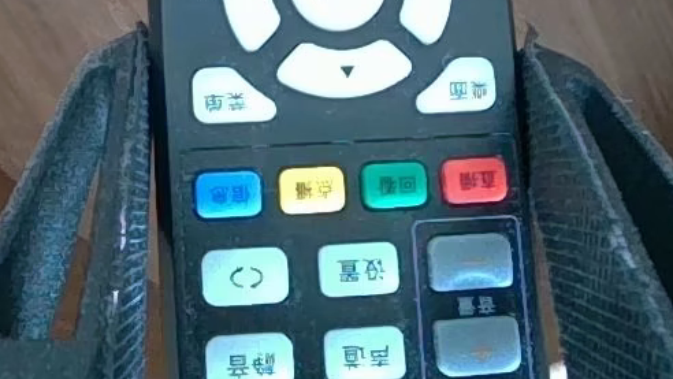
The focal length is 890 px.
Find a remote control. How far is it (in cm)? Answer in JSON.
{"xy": [345, 223], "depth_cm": 11.1}
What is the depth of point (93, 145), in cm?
10.5
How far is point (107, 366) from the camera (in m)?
0.08
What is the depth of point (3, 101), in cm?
25.4
